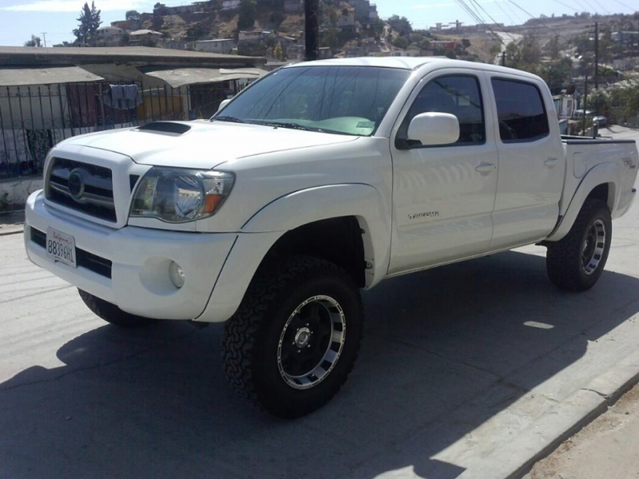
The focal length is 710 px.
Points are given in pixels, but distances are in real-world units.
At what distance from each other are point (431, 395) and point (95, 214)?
7.42 feet

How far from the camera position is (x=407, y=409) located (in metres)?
4.16

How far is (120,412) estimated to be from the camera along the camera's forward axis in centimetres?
405

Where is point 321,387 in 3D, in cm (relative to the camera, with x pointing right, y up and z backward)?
(1, -85, -404)

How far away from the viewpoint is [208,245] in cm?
338

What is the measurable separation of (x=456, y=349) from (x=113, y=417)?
2.44 m

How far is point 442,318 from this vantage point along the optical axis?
577 centimetres

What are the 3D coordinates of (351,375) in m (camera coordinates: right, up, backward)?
(0.21, -0.89, -4.60)

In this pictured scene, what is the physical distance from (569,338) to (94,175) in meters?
3.65

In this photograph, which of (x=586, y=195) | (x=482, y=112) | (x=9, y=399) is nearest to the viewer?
(x=9, y=399)

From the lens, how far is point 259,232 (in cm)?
354

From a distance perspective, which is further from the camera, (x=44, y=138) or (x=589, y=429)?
(x=44, y=138)

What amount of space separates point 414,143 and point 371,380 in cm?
153

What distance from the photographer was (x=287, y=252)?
405cm

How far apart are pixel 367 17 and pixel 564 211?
7635cm

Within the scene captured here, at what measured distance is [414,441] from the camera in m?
3.79

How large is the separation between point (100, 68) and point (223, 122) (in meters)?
13.5

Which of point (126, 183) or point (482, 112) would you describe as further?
point (482, 112)

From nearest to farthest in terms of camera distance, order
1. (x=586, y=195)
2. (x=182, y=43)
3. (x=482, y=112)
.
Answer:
(x=482, y=112) < (x=586, y=195) < (x=182, y=43)

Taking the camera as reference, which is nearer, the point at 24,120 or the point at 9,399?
the point at 9,399

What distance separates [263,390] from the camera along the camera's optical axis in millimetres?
3717

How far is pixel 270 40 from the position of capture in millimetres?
65562

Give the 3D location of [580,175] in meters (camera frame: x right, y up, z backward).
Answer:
(2.21, 0.55, -5.99)
